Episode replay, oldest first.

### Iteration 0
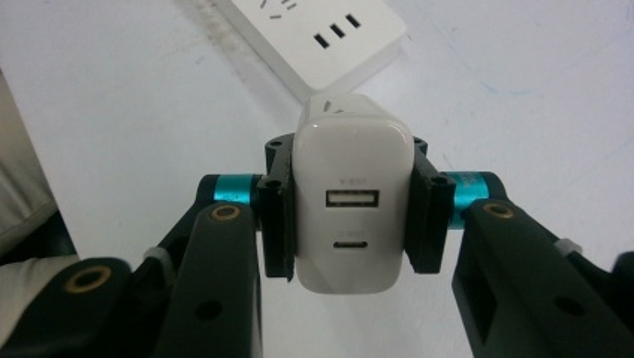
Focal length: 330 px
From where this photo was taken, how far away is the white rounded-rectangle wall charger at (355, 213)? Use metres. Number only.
0.090

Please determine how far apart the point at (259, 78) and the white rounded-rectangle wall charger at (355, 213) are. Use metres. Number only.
0.178

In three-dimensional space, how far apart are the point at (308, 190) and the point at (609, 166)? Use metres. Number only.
0.263

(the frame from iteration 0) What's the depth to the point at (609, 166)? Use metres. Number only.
0.238

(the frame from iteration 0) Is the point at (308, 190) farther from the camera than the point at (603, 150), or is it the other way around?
point at (603, 150)


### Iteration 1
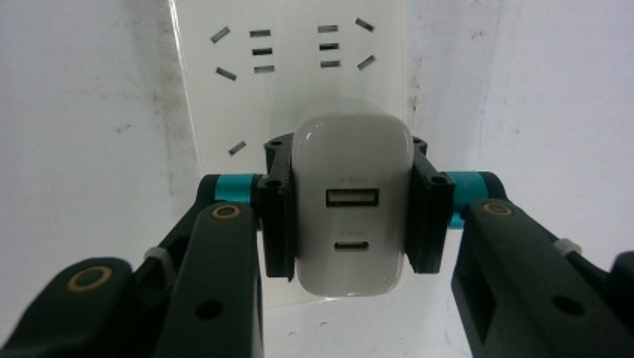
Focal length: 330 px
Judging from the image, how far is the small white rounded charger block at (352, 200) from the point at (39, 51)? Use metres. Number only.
0.153

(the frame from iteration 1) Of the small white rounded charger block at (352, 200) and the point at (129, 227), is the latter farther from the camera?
yep

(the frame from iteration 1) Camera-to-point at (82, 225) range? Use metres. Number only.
0.159

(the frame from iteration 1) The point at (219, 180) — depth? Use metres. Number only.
0.074

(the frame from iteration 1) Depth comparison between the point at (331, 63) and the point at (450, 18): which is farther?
point at (450, 18)

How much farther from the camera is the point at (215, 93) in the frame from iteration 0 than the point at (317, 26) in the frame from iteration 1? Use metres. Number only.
0.112

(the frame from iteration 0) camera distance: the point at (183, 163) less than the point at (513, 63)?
yep

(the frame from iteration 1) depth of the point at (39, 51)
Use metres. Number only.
0.137

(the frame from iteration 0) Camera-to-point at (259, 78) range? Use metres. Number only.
0.239

